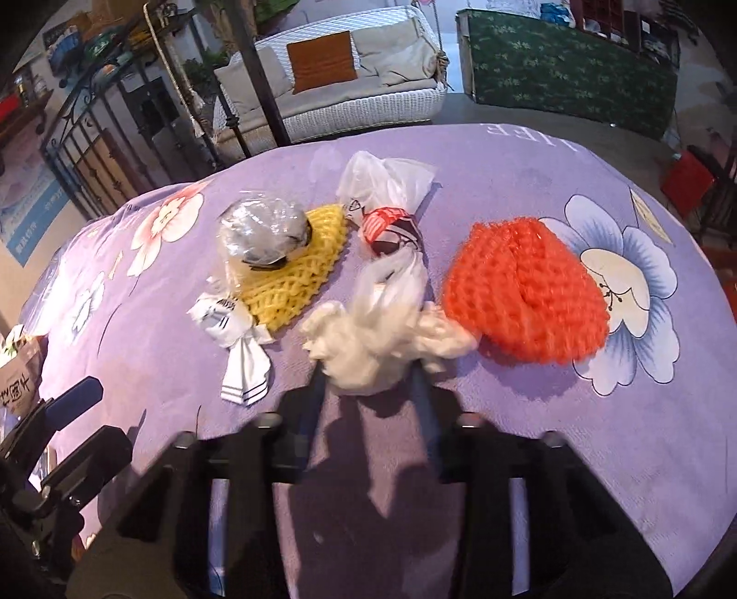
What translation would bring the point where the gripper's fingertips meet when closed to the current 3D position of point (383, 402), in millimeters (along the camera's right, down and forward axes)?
(5, 14, 2)

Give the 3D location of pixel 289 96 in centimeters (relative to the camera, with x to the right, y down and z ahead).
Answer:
(-43.7, -108.1, 118.8)

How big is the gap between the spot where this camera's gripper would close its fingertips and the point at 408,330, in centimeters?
3.7

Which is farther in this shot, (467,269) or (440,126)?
(440,126)

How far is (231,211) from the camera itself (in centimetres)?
14.9

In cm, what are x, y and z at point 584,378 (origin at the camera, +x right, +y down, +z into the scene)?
(11.1, 4.1, 11.2)

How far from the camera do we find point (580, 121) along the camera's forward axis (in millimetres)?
1266

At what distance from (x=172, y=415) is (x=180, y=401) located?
1.2cm

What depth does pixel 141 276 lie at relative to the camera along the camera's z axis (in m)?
0.23

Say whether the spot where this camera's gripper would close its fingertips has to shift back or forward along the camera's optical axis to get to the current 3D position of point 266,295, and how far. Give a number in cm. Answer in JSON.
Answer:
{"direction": "forward", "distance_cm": 2.8}

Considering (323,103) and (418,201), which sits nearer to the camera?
(418,201)

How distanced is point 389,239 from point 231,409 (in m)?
0.13

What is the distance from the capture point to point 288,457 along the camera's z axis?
68mm

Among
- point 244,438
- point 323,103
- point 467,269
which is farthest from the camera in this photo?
point 323,103

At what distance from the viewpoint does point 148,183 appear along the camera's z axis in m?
0.78

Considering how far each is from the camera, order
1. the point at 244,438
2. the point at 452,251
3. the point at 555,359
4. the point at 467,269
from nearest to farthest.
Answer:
1. the point at 244,438
2. the point at 555,359
3. the point at 467,269
4. the point at 452,251

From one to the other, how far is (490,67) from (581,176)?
6.189 ft

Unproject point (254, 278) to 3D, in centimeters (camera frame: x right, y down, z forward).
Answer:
(-6.9, -1.2, 15.7)

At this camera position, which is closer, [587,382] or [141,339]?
[587,382]

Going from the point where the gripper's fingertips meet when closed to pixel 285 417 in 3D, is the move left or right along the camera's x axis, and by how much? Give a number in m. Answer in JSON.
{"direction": "left", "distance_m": 0.028}

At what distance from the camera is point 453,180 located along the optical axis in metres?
0.19

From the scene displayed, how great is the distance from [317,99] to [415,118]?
45.2cm

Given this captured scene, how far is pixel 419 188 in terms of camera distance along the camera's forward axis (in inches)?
6.50

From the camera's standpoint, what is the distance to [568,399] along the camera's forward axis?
0.363ft

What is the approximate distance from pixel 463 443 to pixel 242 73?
69.97 inches

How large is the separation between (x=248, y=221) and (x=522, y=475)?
0.549 ft

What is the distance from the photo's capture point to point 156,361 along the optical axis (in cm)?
17.0
